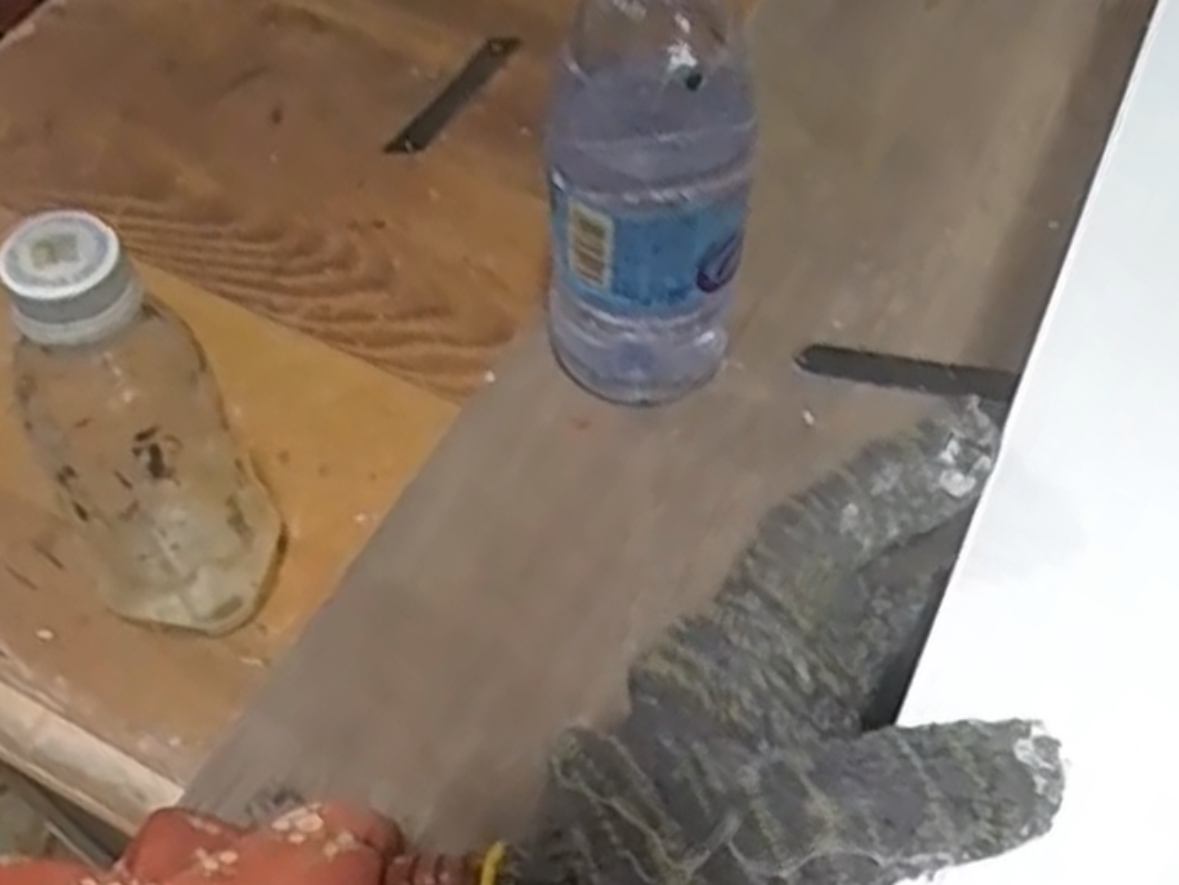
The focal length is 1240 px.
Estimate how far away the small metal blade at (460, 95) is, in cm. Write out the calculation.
Edges: (512, 36), (398, 153)
True size ~ 7.7 cm
Apparent size = sqrt((512 - 398)**2 + (153 - 36)**2) = 163 px
Depth = focal length * true size / apparent size = 1240 * 7.7 / 163 = 58.6 cm
